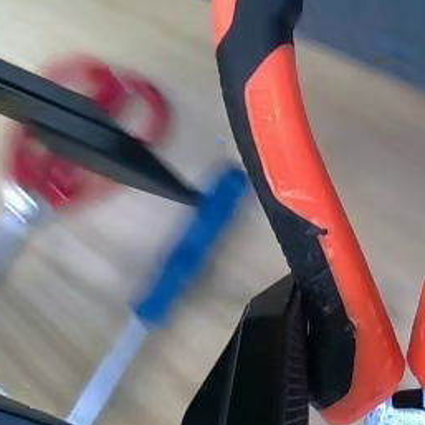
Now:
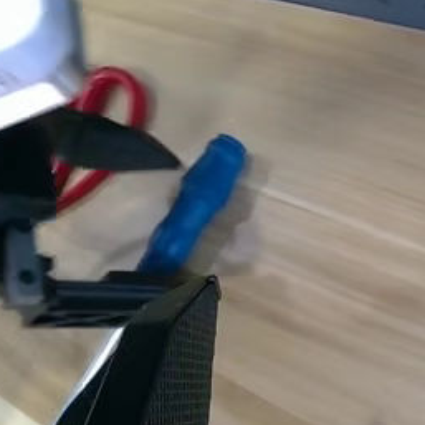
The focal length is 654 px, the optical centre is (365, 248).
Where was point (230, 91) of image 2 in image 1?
hidden
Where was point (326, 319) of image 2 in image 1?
hidden
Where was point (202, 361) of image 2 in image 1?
on the gripper
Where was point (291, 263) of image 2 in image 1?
hidden
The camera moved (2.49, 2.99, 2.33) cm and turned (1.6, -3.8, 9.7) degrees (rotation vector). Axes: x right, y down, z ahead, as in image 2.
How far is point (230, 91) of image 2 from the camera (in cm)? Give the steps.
Same point in image 1: hidden, so can't triangulate
Depth ≈ 32.8 cm
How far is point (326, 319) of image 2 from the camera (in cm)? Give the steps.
Same point in image 1: hidden, so can't triangulate
Depth ≈ 26.6 cm
